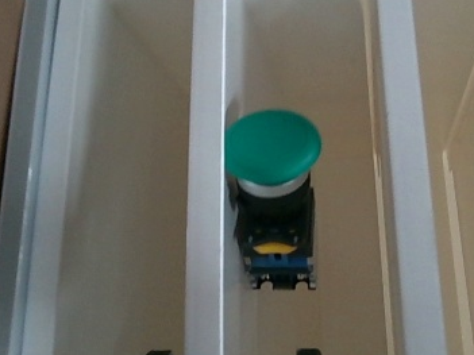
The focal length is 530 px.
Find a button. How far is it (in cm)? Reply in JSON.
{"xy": [270, 141], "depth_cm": 19.2}
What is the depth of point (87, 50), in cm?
21.6
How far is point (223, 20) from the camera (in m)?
0.194
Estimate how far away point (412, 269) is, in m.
0.167
